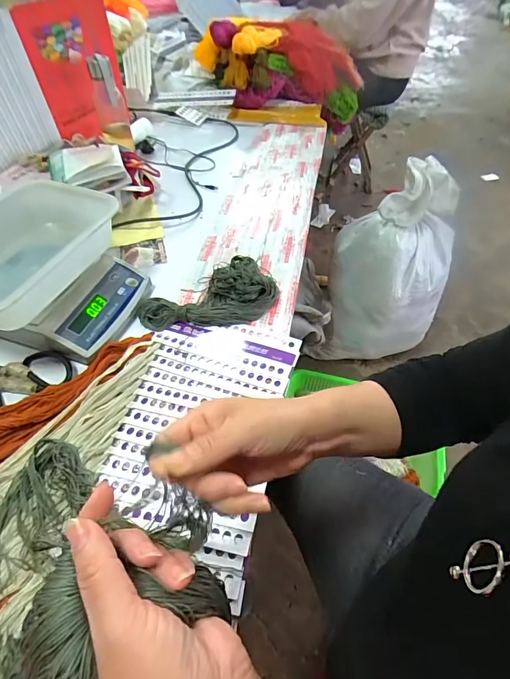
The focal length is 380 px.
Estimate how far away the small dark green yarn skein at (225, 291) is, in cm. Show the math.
Edge pixels: (153, 330), (269, 274)
True size ≈ 21.2 cm
Size in the image = √((269 − 153)² + (330 − 274)²) = 129 px
Distance = focal length × true size ÷ size in the image = 380 × 21.2 ÷ 129 = 62.4 cm
